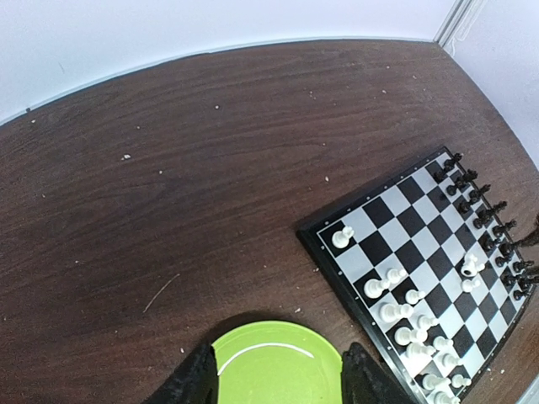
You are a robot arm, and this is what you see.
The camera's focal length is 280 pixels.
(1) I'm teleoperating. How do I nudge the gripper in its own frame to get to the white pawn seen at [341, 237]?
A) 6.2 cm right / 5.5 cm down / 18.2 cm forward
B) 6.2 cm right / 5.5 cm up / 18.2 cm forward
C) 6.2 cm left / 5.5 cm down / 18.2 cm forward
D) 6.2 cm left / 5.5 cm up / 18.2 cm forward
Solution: A
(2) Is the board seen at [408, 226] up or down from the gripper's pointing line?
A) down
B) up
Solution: A
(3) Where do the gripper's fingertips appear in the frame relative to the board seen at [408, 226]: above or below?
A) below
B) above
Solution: A
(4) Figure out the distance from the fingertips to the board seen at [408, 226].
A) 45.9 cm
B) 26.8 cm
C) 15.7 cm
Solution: B
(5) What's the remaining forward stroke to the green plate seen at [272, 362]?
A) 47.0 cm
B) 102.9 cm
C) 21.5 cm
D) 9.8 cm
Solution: D
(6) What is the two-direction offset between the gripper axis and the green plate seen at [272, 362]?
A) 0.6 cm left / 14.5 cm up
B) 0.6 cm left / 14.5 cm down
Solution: B
